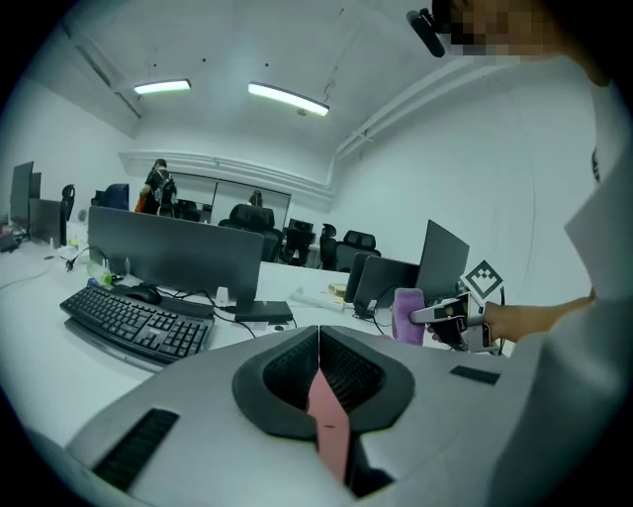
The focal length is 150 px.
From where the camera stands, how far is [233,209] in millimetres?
1035

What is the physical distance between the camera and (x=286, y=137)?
103.04 inches

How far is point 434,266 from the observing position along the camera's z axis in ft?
1.958

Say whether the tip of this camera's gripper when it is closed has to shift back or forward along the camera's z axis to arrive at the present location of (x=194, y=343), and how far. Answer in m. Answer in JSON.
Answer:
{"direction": "forward", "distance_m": 0.108}

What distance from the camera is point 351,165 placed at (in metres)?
2.963

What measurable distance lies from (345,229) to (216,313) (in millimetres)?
2690

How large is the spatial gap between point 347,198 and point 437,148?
6.231 feet

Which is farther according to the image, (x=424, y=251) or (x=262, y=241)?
(x=424, y=251)

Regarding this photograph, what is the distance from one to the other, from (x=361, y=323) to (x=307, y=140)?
3506 mm

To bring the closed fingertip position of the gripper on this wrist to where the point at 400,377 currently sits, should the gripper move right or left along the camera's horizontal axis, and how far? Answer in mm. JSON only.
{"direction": "right", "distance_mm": 25}

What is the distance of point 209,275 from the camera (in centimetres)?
42.5

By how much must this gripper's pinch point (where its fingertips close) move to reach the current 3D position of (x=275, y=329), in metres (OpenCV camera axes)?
(-0.135, 0.172, 0.296)

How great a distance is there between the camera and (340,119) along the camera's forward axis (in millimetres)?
2227

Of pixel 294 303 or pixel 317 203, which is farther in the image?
pixel 317 203

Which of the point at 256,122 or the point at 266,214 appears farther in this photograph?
the point at 256,122

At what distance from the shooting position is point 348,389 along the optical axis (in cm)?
7.0

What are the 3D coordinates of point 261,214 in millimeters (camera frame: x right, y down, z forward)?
(-445, -309, 1111)

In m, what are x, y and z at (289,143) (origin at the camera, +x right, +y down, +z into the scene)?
(-0.602, -2.307, 2.668)

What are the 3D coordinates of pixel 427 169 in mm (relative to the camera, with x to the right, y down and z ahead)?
(1235, -946, 1329)

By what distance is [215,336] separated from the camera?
1.004 ft

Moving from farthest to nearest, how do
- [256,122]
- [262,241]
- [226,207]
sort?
[226,207]
[256,122]
[262,241]

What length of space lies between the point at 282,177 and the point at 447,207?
9.312 ft

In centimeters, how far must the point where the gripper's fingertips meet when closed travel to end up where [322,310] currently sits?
50.5

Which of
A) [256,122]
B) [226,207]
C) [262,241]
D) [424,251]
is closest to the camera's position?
[262,241]

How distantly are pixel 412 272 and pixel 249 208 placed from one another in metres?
1.188

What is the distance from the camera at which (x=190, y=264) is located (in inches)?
15.65

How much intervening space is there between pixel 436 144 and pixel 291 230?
2.460 m
